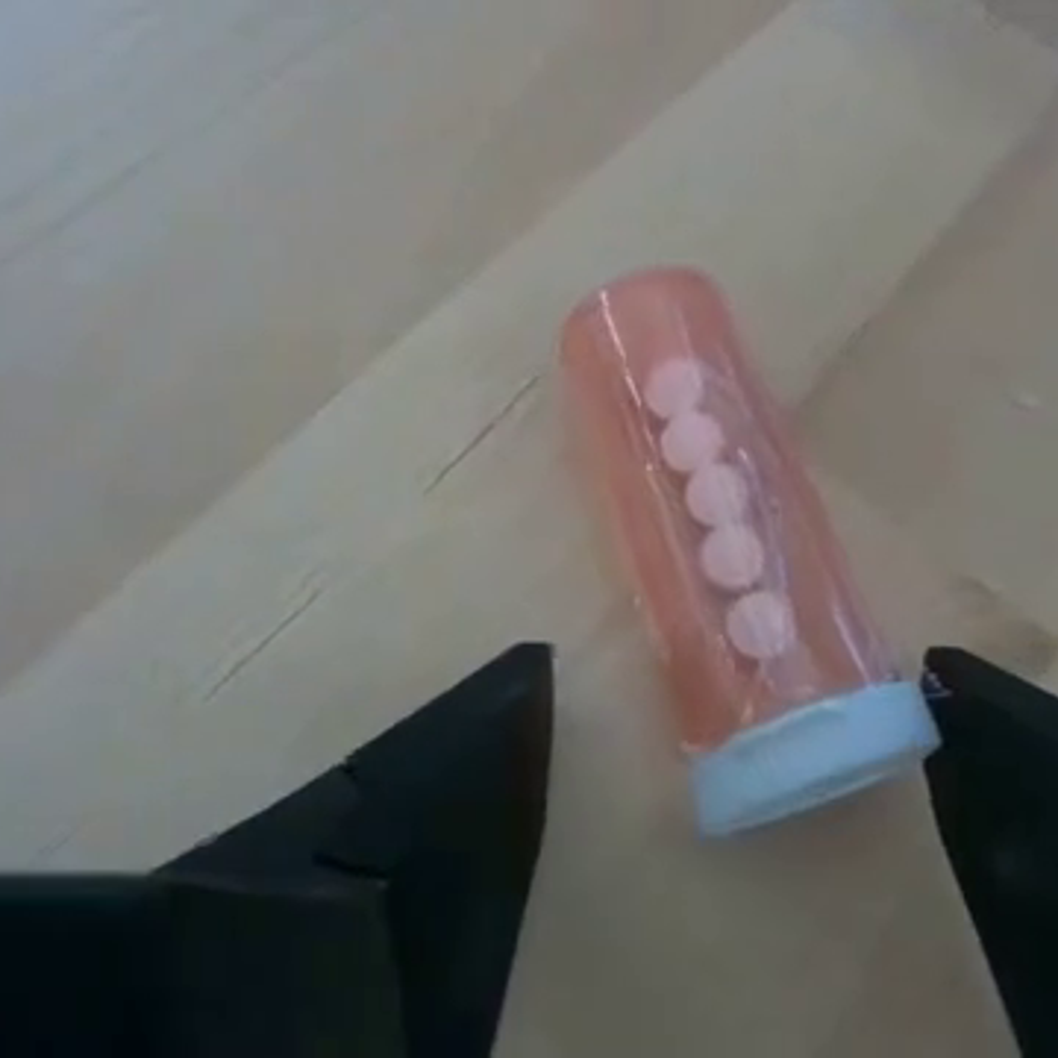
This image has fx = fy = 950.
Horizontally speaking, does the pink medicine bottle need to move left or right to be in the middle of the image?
left
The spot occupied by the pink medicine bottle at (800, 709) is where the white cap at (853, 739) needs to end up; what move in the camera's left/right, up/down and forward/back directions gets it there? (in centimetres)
left 0.4 centimetres, up 0.2 centimetres, forward 0.4 centimetres
